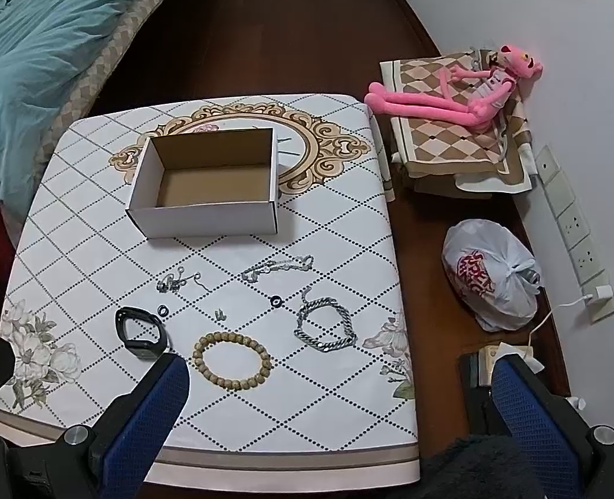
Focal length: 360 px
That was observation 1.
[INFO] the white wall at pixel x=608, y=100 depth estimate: 49.2 cm
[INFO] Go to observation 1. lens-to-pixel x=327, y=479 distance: 32.1 cm
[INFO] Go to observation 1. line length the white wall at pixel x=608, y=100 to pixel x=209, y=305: 80.0 cm
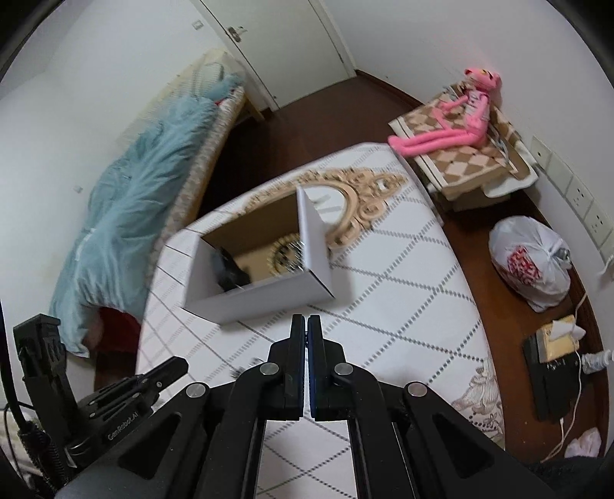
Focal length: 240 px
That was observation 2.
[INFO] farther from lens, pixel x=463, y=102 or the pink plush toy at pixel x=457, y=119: the pink plush toy at pixel x=457, y=119
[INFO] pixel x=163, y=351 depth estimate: 34.7 cm
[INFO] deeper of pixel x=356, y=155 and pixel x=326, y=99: pixel x=326, y=99
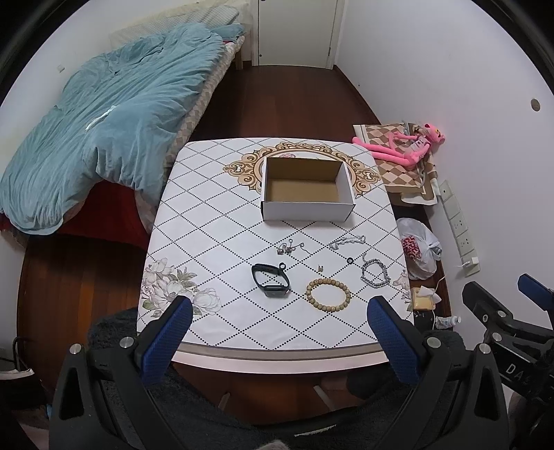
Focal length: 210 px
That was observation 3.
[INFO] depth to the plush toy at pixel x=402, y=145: 91.6 cm
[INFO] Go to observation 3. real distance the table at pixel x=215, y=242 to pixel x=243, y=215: 8.5 cm
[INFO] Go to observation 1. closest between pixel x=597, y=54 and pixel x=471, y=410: pixel x=597, y=54
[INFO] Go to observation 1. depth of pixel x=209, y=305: 41.2 cm
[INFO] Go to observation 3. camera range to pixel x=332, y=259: 41.3 cm
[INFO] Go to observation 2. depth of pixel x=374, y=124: 118.8 cm
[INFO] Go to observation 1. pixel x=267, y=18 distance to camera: 154.4 cm
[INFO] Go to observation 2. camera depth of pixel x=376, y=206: 30.2 cm
